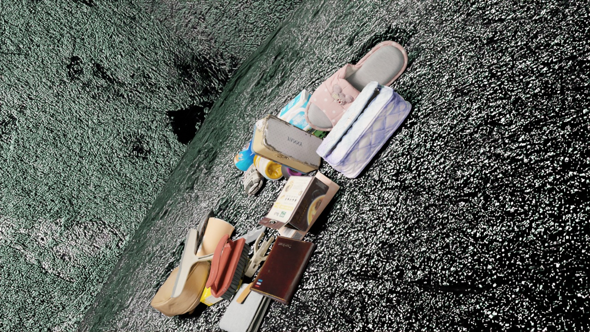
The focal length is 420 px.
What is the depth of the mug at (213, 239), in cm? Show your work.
Endpoints: (214, 217), (200, 256)
True span: about 11.7 cm
Span in the image = sqrt((214 - 200)^2 + (256 - 217)^2) = 41 px
Distance = focal length * true span / span in the image = 420 * 11.7 / 41 = 119.9 cm
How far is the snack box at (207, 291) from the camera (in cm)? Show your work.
Endpoints: (199, 300), (242, 280)
True span: about 11.4 cm
Span in the image = sqrt((242 - 199)^2 + (300 - 280)^2) = 47 px
Distance = focal length * true span / span in the image = 420 * 11.4 / 47 = 101.9 cm
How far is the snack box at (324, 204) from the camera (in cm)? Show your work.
Endpoints: (329, 178), (289, 237)
True span: about 15.0 cm
Span in the image = sqrt((329 - 289)^2 + (237 - 178)^2) = 71 px
Distance = focal length * true span / span in the image = 420 * 15.0 / 71 = 88.7 cm
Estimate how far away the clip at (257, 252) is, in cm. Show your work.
Endpoints: (264, 232), (246, 276)
True span: about 10.6 cm
Span in the image = sqrt((264 - 246)^2 + (276 - 232)^2) = 48 px
Distance = focal length * true span / span in the image = 420 * 10.6 / 48 = 92.8 cm
